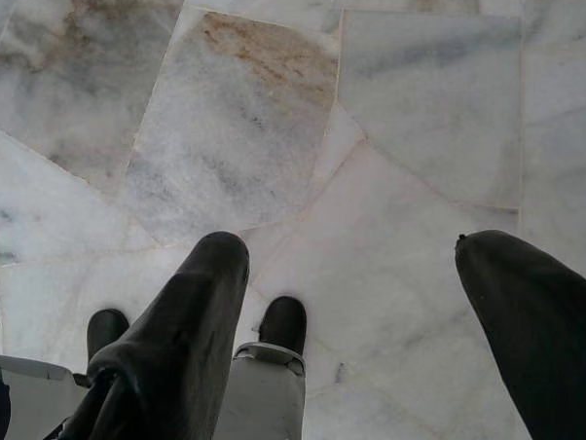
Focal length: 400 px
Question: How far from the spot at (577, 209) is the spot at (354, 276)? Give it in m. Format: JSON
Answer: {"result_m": 0.393}

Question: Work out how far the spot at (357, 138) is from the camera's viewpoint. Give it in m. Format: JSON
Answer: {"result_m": 0.670}

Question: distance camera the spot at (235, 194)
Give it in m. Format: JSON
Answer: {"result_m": 0.667}

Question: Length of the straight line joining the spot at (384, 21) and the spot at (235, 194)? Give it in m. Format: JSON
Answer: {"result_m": 0.404}

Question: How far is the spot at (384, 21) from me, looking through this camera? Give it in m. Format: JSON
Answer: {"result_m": 0.691}

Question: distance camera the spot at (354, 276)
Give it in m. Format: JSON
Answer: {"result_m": 0.647}

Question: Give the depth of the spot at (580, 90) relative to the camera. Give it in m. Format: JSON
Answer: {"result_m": 0.675}

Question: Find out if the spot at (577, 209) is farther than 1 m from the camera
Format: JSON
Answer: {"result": false}

